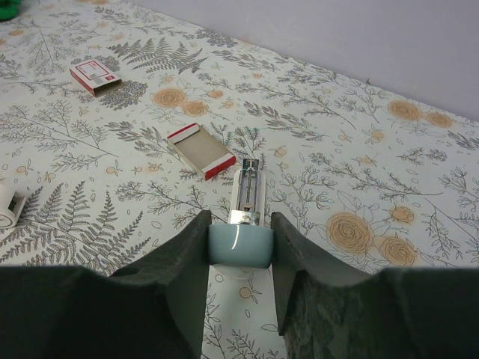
Is the pointing axis of your fingers within 2 inches of the box near column 202, row 151? Reply YES or NO.
Answer:
NO.
How far forward along the approach axis does the box near column 202, row 151 sit relative to the gripper's fingertips in inches?
Answer:
5
